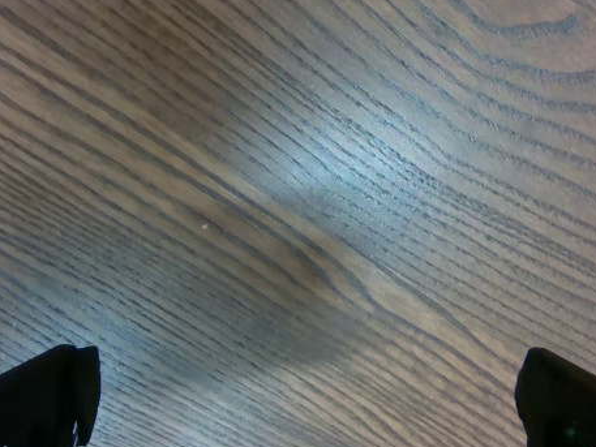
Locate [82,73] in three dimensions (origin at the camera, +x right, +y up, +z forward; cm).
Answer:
(-7.2, 5.0, 13.9)

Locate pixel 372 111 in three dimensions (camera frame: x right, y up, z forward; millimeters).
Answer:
(27, 41, 156)

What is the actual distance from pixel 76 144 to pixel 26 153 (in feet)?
0.055

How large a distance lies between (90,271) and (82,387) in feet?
0.229

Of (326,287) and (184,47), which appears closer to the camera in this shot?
(184,47)

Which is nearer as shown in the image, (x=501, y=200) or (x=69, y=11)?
(x=69, y=11)

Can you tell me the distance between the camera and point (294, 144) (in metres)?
0.154

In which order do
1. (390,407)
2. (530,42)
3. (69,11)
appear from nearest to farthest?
(69,11)
(530,42)
(390,407)

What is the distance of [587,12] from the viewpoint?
0.530 ft

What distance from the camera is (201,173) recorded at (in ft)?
0.496

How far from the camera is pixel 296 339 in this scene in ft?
0.554

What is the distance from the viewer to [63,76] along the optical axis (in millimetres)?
139

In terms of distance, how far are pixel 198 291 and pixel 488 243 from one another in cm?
11.7

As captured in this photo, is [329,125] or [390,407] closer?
[329,125]

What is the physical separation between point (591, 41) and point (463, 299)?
113 mm

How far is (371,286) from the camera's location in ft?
0.555

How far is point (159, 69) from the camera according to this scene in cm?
14.3

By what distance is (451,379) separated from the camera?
0.183 metres

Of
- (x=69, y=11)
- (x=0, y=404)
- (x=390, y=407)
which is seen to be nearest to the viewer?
(x=0, y=404)

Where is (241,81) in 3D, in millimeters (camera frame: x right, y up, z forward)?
(-20, 50, 147)

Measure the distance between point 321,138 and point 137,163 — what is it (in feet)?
0.216

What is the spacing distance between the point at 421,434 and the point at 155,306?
127 mm

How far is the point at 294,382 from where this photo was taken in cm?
17.2
